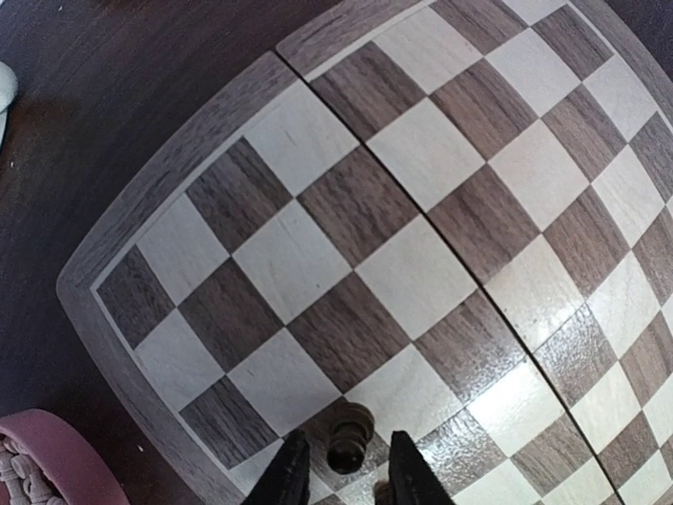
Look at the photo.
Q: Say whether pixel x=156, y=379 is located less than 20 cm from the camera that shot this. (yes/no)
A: yes
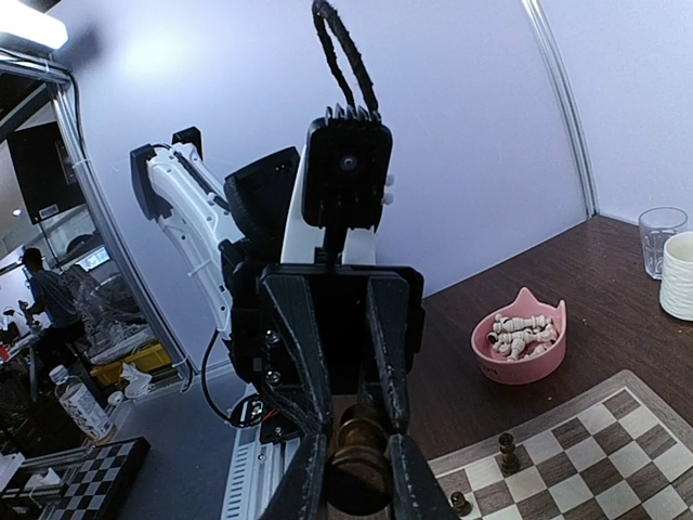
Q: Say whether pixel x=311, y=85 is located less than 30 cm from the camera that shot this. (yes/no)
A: no
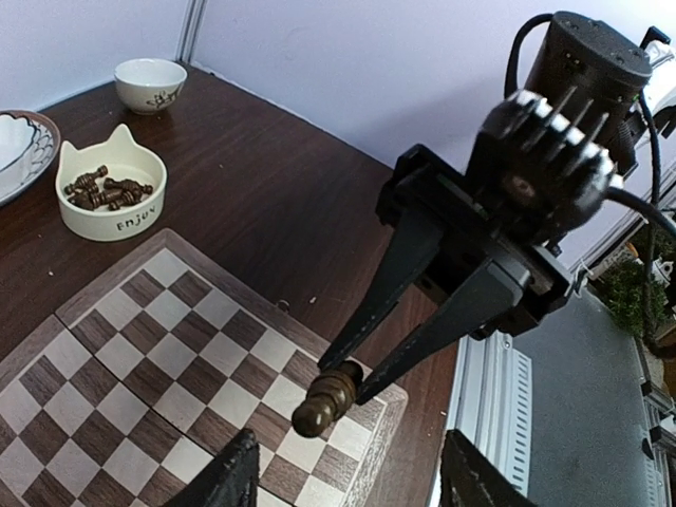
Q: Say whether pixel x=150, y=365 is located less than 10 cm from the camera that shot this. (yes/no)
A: no
